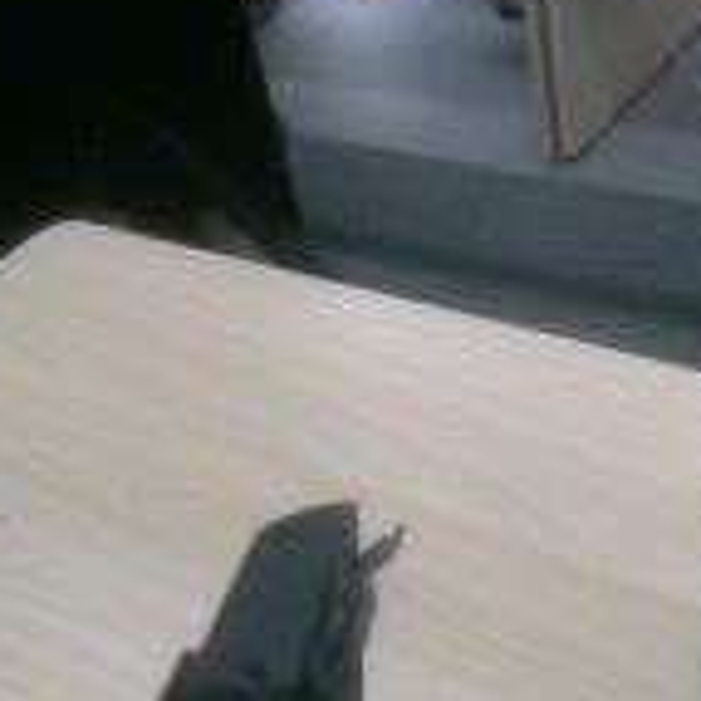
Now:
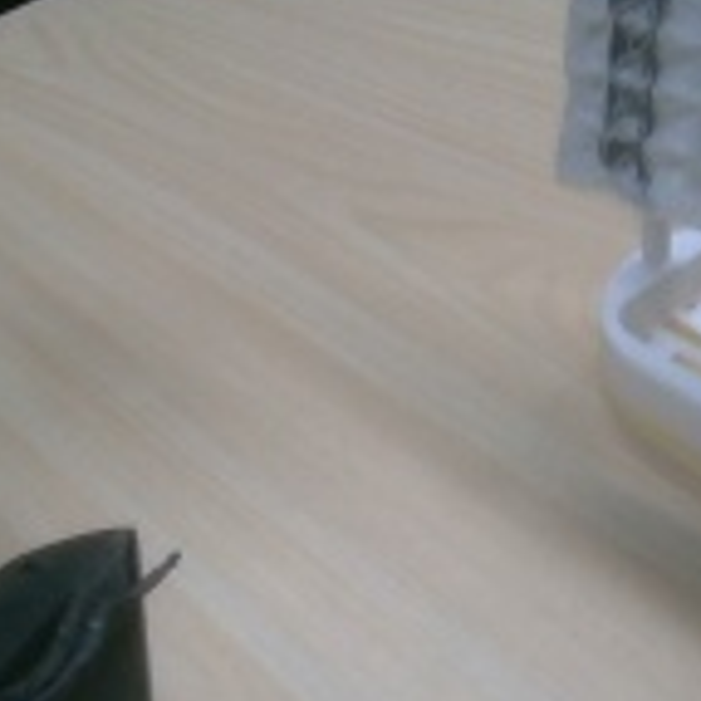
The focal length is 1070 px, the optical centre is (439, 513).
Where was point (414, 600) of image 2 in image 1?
out of view
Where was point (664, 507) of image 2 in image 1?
out of view
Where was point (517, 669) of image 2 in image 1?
out of view
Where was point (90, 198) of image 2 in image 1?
out of view
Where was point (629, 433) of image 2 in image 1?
out of view
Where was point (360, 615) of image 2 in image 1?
out of view
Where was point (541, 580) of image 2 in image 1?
out of view
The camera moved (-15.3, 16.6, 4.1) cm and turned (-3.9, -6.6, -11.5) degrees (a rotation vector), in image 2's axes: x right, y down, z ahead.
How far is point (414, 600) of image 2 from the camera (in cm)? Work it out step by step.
In image 1: out of view, so can't triangulate
Depth ≈ 25.0 cm
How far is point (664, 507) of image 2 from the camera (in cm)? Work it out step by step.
In image 1: out of view, so can't triangulate
Depth ≈ 25.8 cm
